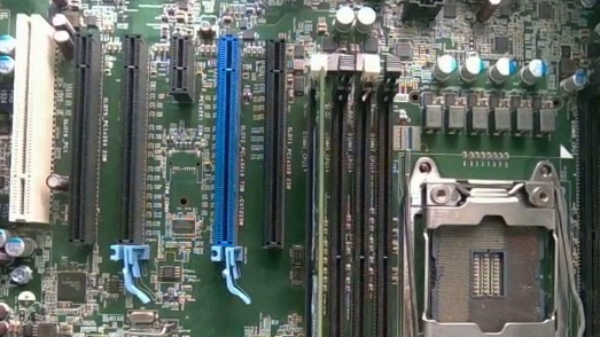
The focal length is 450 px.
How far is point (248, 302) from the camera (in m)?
0.184
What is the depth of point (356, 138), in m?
0.201
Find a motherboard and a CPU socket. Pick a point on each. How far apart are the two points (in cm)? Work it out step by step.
Motherboard: at (257, 181), depth: about 20.1 cm
CPU socket: at (489, 290), depth: about 20.1 cm
Difference across the image: about 11.4 cm
Depth difference = 20.1 - 20.1 = 0.0 cm
Straight-line distance = sqrt(difference across the image^2 + depth difference^2) = sqrt(11.4^2 + 0.0^2) = 11.4 cm
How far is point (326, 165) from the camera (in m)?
0.200
